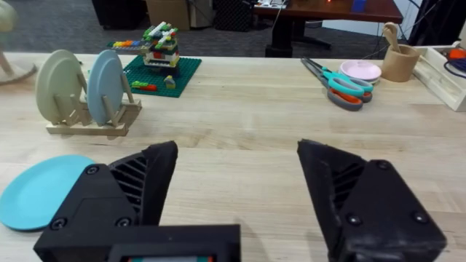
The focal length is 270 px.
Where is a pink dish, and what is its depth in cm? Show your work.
Position in the image: (360, 70)
Edge pixels: (341, 63), (380, 75)
Span in the image = sqrt((380 - 341)^2 + (75 - 63)^2) = 41 px
True span ≈ 7.7 cm
Distance from the camera = focal length * true span / span in the image = 270 * 7.7 / 41 = 50.7 cm
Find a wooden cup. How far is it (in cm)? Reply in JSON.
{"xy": [400, 61], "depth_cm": 51.9}
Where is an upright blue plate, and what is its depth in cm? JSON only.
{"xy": [105, 86], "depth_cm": 39.0}
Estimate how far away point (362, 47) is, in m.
2.632
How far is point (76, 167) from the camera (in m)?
0.369
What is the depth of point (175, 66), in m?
0.544
